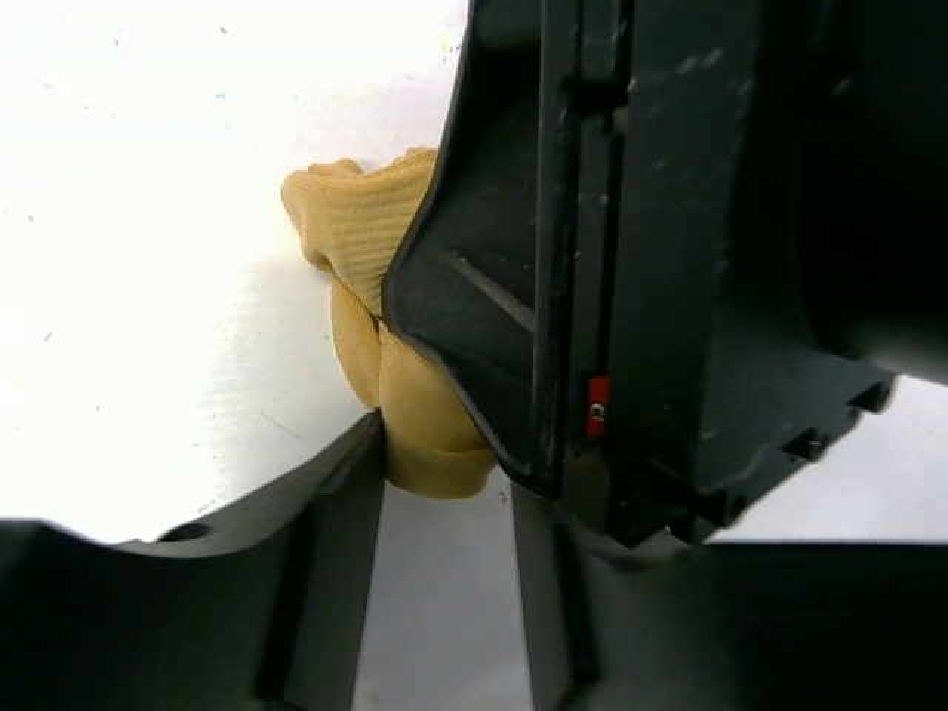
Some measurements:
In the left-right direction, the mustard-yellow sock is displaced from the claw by 22mm to the left.
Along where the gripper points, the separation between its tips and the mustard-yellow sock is 27mm.
